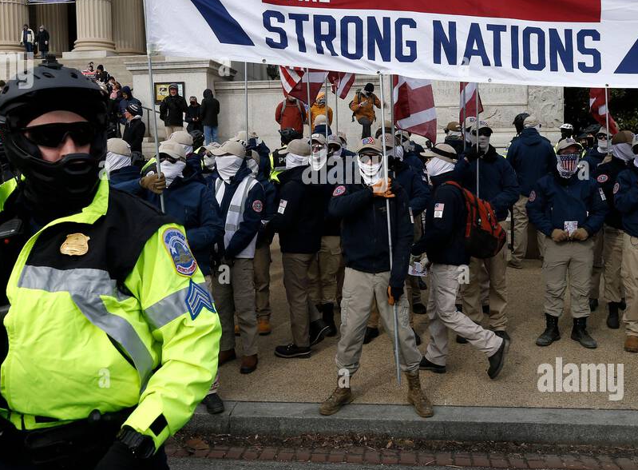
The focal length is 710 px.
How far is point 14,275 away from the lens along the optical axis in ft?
7.03

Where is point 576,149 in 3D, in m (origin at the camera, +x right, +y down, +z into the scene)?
(2.66, -0.89, 7.25)

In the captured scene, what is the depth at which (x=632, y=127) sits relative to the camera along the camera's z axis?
17678 mm

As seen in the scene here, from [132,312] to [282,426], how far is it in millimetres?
3553

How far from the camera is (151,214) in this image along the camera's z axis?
2278 millimetres

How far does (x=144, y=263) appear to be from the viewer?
85.7 inches

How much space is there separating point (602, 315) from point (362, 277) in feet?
12.6

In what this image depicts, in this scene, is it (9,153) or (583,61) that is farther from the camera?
(583,61)

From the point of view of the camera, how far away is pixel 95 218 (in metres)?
2.16

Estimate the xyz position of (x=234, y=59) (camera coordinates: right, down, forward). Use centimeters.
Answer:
(-64, -133, 536)

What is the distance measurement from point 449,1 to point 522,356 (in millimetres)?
3374

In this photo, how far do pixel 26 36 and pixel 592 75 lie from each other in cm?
2505

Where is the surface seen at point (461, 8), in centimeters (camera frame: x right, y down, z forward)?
(110, -175, 540)

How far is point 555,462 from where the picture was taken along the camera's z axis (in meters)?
4.90

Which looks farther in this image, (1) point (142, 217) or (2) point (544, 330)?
(2) point (544, 330)

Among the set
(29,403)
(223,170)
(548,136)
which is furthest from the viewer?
(548,136)

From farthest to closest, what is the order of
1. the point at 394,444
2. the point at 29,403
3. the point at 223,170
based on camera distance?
the point at 223,170 > the point at 394,444 > the point at 29,403

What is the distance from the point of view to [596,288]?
27.4 ft

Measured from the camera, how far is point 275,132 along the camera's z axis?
62.6 feet

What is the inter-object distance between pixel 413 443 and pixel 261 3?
3.45 metres

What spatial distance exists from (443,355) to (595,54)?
2.85 meters

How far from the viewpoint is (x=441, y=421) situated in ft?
17.4

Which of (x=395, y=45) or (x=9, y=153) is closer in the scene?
(x=9, y=153)
